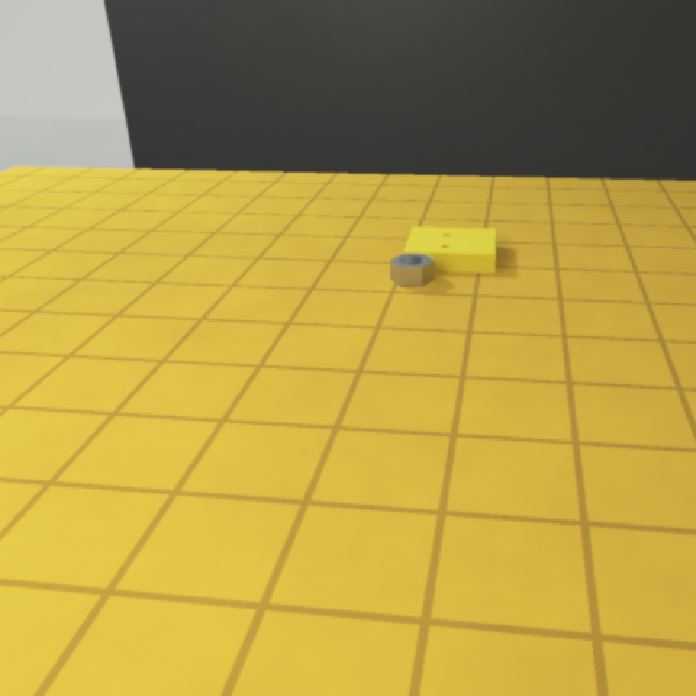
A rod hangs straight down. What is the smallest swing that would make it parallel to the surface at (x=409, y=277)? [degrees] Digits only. 0
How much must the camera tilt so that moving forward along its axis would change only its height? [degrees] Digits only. 63
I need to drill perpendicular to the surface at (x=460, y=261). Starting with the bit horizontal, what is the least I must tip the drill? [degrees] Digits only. 1
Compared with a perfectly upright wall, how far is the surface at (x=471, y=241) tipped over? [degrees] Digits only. 90
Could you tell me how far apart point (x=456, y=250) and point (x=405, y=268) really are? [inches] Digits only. 1.9
